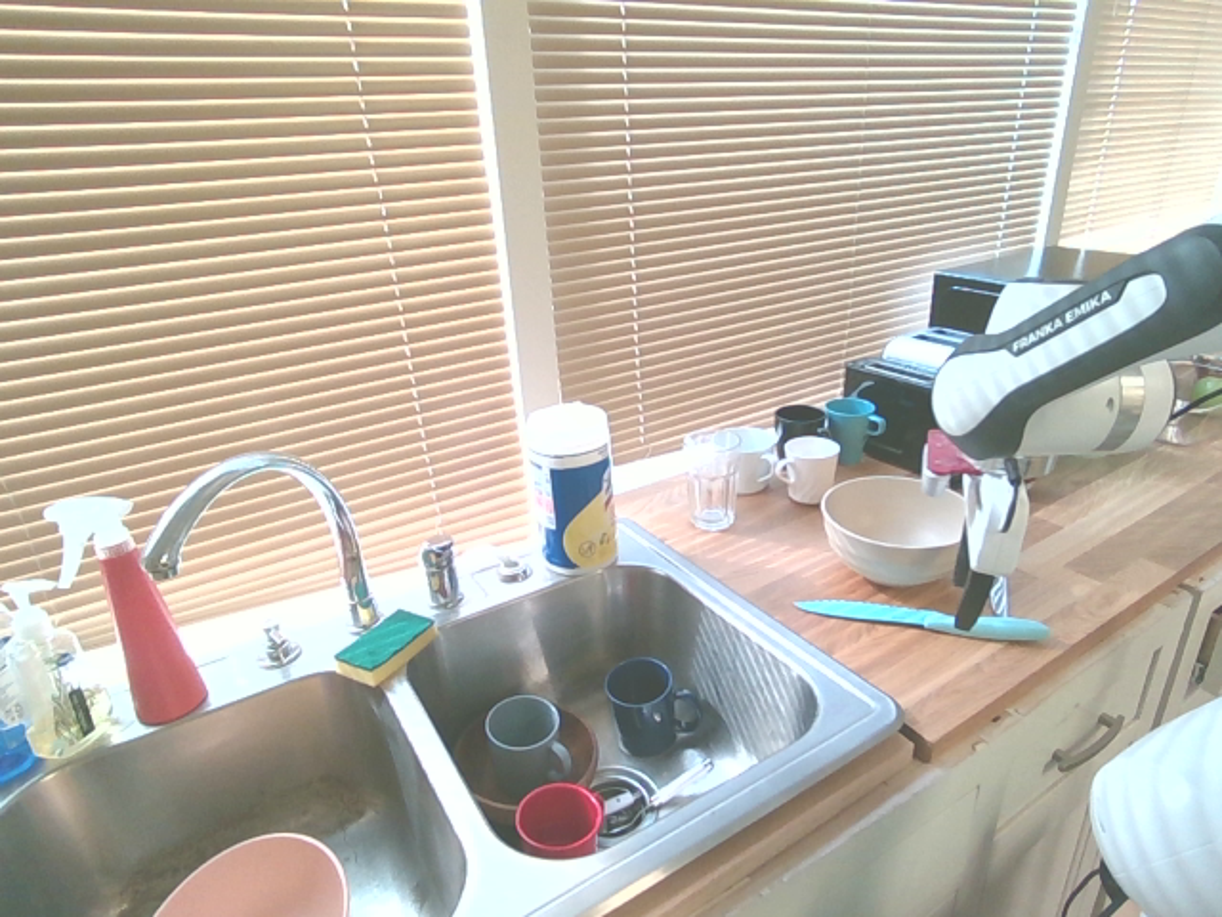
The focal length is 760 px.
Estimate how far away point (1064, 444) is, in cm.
58.5
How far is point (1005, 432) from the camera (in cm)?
56.9
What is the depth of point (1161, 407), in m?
0.57
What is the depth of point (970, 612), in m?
0.76
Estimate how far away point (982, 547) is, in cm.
68.3
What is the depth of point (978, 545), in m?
0.69
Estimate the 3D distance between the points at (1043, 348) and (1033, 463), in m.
0.22
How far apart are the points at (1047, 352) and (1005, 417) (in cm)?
6.1
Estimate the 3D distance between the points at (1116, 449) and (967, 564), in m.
0.28
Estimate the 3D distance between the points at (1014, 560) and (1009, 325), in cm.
20.9
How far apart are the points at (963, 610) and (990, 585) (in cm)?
4.3
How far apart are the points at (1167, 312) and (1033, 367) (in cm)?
9.7
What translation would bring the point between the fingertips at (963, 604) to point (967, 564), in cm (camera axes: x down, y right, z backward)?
-4.0, 1.5, -2.3
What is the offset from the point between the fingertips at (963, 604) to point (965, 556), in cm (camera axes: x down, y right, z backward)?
-4.9, 1.1, -2.0
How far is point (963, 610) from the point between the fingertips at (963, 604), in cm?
5.8
